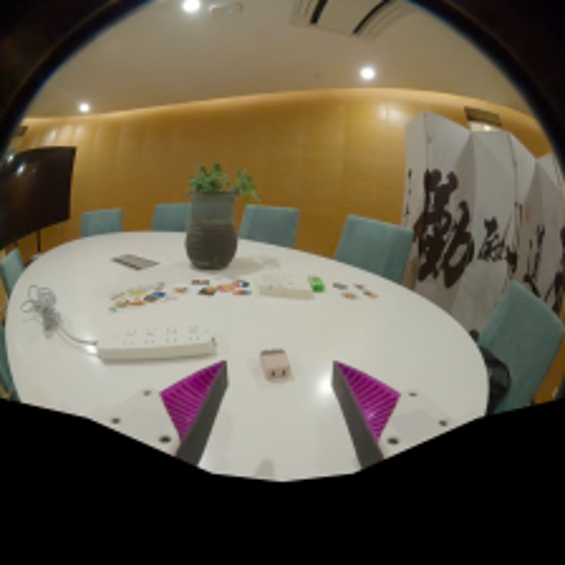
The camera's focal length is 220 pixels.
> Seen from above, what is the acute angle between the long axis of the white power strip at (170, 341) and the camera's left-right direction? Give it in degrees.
24
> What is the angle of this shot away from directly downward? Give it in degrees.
69
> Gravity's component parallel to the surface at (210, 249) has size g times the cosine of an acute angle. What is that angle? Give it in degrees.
1
